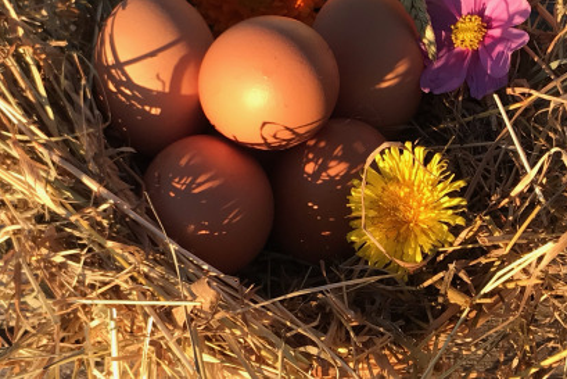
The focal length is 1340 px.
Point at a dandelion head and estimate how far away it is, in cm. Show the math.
Pixel: (404, 208)
Edge pixels: (376, 265), (435, 153)
Size in pixels = √((435 - 376)² + (265 - 153)²) = 127 px
Physical size ≈ 4.2 cm
Depth = focal length × physical size / size in pixels = 1340 × 4.2 / 127 = 44.3 cm
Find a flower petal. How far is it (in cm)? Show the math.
Pixel: (447, 71)
Edge pixels: (423, 90), (470, 52)
Size in pixels = √((470 - 423)² + (90 - 52)²) = 60 px
Physical size ≈ 2.2 cm
Depth = focal length × physical size / size in pixels = 1340 × 2.2 / 60 = 49.1 cm
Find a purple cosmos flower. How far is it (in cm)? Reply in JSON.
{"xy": [476, 28], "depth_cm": 48.4}
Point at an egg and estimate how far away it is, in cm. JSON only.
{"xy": [151, 68], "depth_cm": 45.8}
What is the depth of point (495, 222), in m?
0.47
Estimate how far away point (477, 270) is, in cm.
45.4
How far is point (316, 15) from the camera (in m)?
0.49
